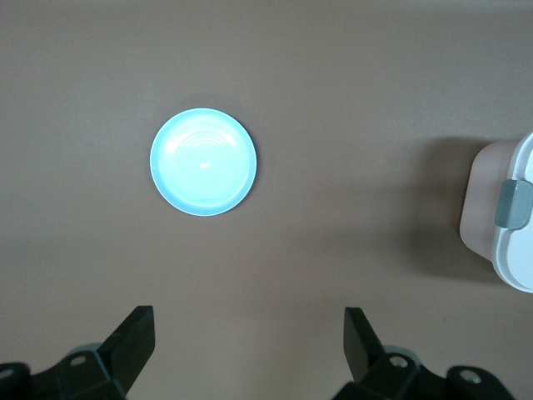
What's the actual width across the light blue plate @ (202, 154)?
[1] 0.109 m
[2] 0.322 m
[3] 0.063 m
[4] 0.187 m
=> [4]
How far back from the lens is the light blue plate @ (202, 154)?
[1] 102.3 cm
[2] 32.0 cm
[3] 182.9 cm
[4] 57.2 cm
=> [4]
